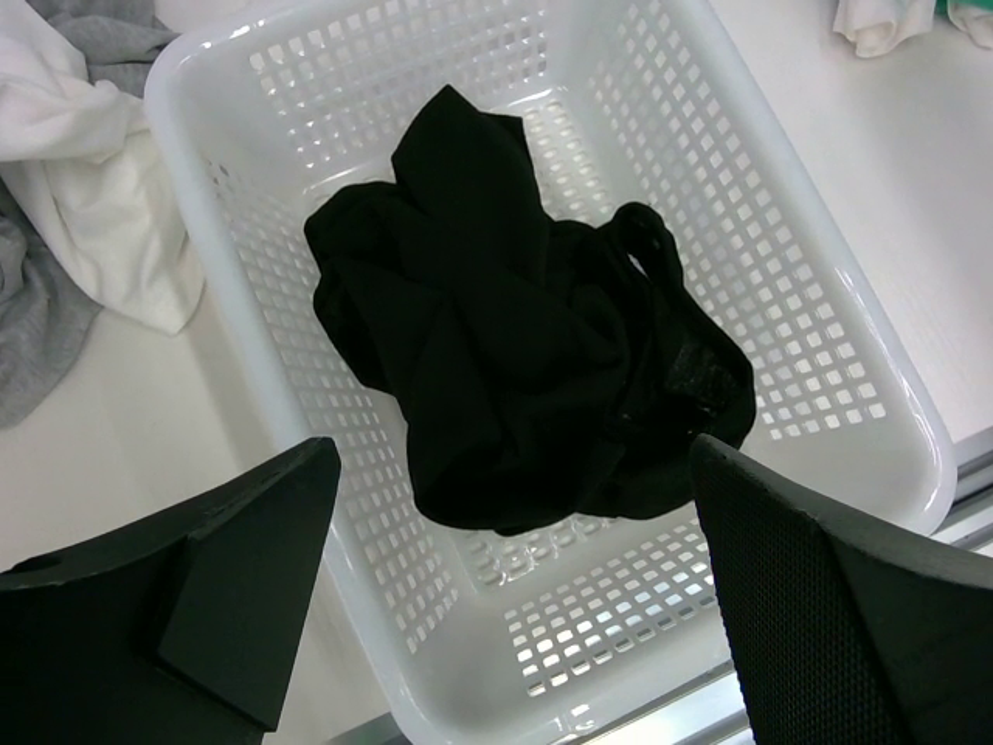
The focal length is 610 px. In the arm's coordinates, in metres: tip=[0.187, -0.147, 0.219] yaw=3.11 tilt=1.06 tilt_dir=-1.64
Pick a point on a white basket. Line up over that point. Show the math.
White basket: at (532, 637)
Where the gripper would land: (497, 467)
Gap right in the image ≈ 0.018 m
Gap up in the image ≈ -0.078 m
Image right, in the arm's axes = (cos(yaw), sin(yaw)) = (cos(3.11), sin(3.11)) = (-1.000, 0.032)
Image up, in the arm's axes = (-sin(yaw), cos(yaw)) = (-0.032, -1.000)
Move = gap right × image right + gap up × image up = 0.018 × (-1.000, 0.032) + (-0.078) × (-0.032, -1.000) = (-0.016, 0.079) m
New position = tip + move = (0.187, -0.147) + (-0.016, 0.079) = (0.171, -0.068) m
Length of the move = √((-0.016)² + 0.079²) = 0.081 m
Lined up to begin with (within 0.02 m)? 0.081 ≥ 0.02, so no
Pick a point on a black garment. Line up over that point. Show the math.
Black garment: at (556, 376)
Where the gripper would land: (497, 467)
Gap right in the image ≈ 0.026 m
Gap up in the image ≈ 0.041 m
Image right, in the arm's axes = (cos(yaw), sin(yaw)) = (cos(3.11), sin(3.11)) = (-1.000, 0.032)
Image up, in the arm's axes = (-sin(yaw), cos(yaw)) = (-0.032, -1.000)
Move = gap right × image right + gap up × image up = 0.026 × (-1.000, 0.032) + 0.041 × (-0.032, -1.000) = (-0.027, -0.040) m
New position = tip + move = (0.187, -0.147) + (-0.027, -0.040) = (0.160, -0.187) m
Length of the move = √((-0.027)² + (-0.040)²) = 0.048 m
Lined up to begin with (within 0.02 m)? 0.048 ≥ 0.02, so no
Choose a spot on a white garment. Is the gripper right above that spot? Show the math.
White garment: at (874, 24)
Where the gripper would land: (497, 467)
Gap right in the image ≈ 0.240 m
Gap up in the image ≈ 0.279 m
Image right, in the arm's axes = (cos(yaw), sin(yaw)) = (cos(3.11), sin(3.11)) = (-1.000, 0.032)
Image up, in the arm's axes = (-sin(yaw), cos(yaw)) = (-0.032, -1.000)
Move = gap right × image right + gap up × image up = 0.240 × (-1.000, 0.032) + 0.279 × (-0.032, -1.000) = (-0.249, -0.271) m
New position = tip + move = (0.187, -0.147) + (-0.249, -0.271) = (-0.062, -0.418) m
Length of the move = √((-0.249)² + (-0.271)²) = 0.368 m
Lined up (within 0.02 m)? 0.368 ≥ 0.02, so no
